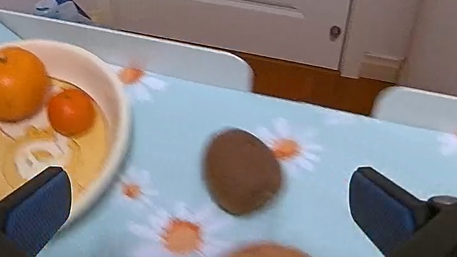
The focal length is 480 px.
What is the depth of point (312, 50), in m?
1.460
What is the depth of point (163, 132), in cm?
36.4
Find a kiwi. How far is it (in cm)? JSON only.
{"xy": [241, 171], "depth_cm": 30.0}
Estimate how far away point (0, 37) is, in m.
0.425
